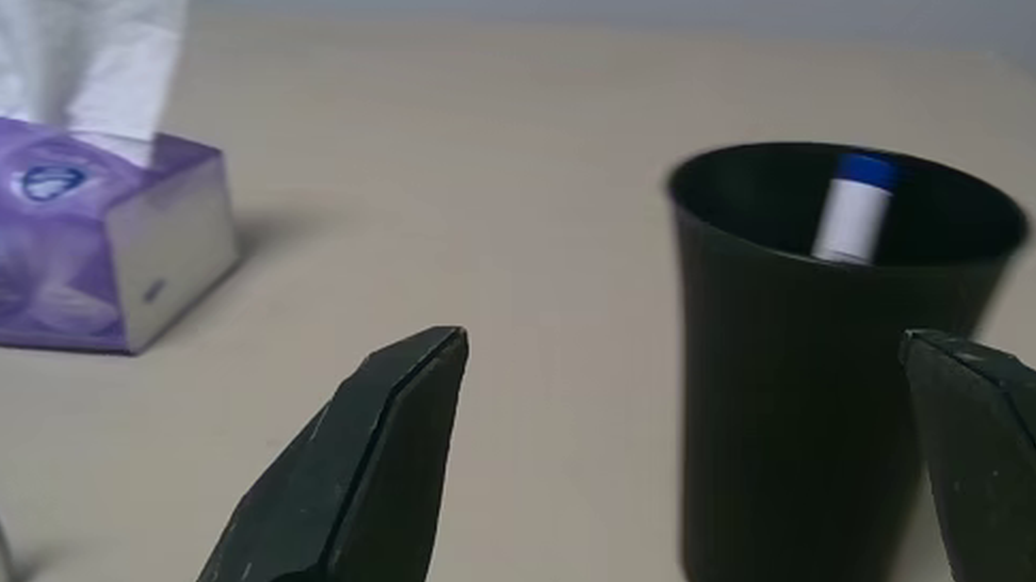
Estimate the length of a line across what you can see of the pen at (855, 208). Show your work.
True span ≈ 1.6 cm
Endpoints: (825, 200), (884, 217)
Span in pixels = √((884 - 825)² + (217 - 200)²) = 61 px
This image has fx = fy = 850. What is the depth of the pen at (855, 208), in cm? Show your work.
Distance = focal length · true span / span in pixels = 850 · 1.6 / 61 = 22.3 cm
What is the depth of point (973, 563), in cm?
10.1
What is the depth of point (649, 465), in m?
0.289
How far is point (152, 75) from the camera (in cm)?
36.2
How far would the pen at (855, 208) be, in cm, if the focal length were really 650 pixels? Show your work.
Distance = focal length · true span / span in pixels = 650 · 1.6 / 61 = 17.0 cm
